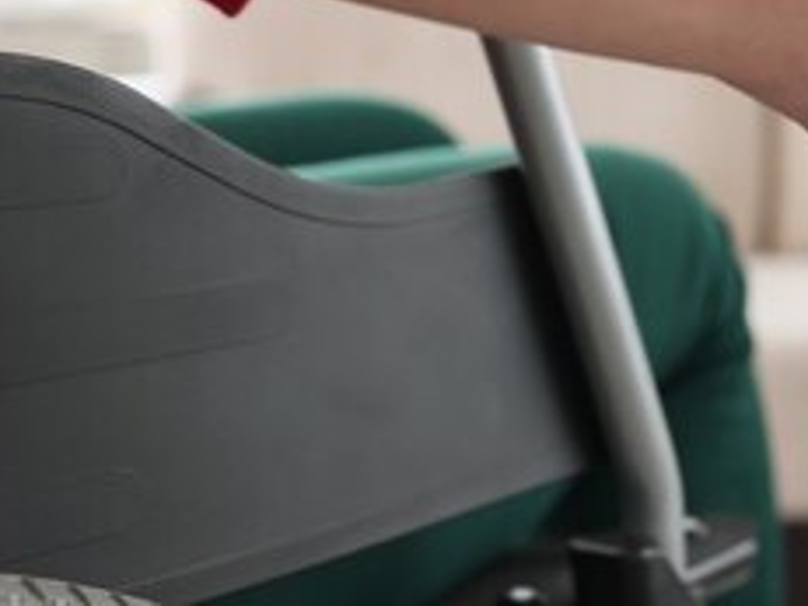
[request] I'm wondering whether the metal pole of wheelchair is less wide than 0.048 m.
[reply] Yes
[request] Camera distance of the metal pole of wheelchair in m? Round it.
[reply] 1.7
